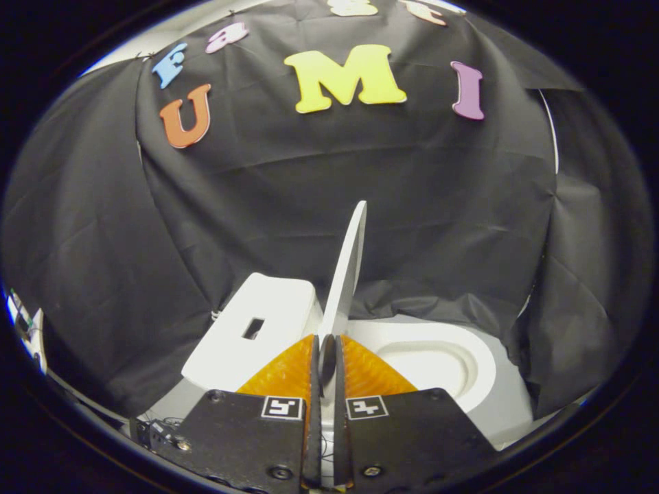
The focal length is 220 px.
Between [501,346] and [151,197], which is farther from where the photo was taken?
[151,197]

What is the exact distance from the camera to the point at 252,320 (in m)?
0.42

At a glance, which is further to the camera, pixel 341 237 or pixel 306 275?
pixel 306 275

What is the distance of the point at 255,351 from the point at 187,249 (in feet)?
3.73

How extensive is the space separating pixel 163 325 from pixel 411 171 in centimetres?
157.6

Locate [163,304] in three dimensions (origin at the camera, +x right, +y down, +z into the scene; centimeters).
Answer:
(-98.2, 38.2, 98.2)

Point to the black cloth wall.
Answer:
(89,261)

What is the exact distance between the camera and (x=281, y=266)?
3.965ft

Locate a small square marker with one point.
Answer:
(282, 407)

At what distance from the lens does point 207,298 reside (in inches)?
51.21

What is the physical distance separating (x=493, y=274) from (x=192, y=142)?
166.6 centimetres

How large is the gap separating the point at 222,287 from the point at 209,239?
1.275 feet

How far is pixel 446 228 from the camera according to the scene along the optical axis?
885 mm

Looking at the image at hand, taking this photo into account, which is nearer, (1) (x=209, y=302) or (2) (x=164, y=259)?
(2) (x=164, y=259)

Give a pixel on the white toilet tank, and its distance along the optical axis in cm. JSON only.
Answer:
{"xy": [251, 332], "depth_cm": 38.8}

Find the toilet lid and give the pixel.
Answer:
[347, 267]

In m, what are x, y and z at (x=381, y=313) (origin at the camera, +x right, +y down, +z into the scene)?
(0.316, 0.466, 1.265)

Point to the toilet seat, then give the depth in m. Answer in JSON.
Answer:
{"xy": [481, 363], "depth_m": 0.374}

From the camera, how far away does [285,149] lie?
801 millimetres

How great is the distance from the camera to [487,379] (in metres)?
0.32

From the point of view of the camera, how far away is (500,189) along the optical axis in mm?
691

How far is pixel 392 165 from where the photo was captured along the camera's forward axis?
770mm
